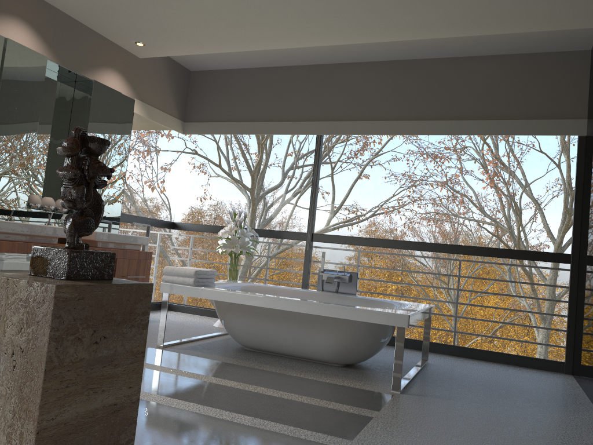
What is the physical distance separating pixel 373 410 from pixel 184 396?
104cm

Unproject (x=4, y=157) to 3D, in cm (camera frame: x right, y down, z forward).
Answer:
(-235, -48, 415)

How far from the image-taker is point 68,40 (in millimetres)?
4688

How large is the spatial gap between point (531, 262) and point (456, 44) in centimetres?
1423

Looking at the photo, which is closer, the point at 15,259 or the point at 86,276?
the point at 86,276

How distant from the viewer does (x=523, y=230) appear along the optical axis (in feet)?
54.9

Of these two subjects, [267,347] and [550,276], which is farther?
[550,276]

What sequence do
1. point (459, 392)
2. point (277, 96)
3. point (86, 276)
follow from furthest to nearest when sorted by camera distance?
point (277, 96) → point (459, 392) → point (86, 276)

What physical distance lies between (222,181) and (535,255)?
515 centimetres

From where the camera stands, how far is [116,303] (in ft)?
4.09

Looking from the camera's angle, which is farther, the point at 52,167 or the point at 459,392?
the point at 52,167

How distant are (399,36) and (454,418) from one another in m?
3.11

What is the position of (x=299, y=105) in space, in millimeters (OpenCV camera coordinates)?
(30, -1282, 5870)

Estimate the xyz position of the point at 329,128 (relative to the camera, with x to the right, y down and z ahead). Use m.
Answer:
(0.36, -0.98, 5.69)

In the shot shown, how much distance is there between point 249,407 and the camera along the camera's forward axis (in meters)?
2.69

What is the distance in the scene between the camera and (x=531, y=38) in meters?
4.70

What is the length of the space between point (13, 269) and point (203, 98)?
329 centimetres

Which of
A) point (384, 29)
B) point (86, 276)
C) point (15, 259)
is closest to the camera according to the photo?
point (86, 276)

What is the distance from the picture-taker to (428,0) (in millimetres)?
3799

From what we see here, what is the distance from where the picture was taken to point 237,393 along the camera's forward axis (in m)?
2.92

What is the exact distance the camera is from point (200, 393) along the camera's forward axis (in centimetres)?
285

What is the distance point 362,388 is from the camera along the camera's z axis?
3.34 metres

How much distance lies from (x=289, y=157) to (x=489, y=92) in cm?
356
